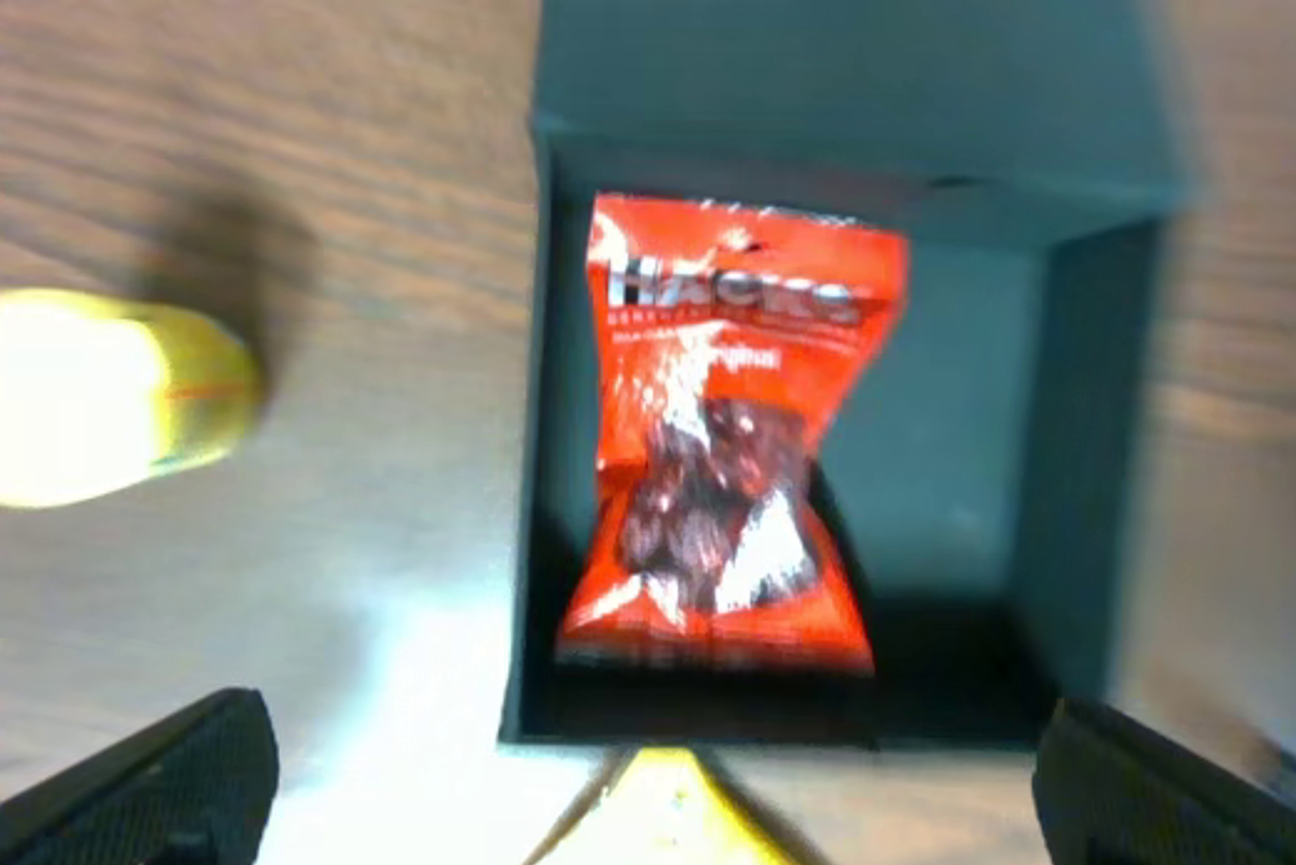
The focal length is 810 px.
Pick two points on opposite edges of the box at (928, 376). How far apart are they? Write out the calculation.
True size: about 21.1 cm
Edges: (532, 357), (1142, 387)
Size in pixels = sqrt((1142 - 532)^2 + (387 - 357)^2) = 611 px
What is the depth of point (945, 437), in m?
0.32
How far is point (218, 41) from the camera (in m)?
0.28
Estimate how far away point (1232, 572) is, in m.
0.34
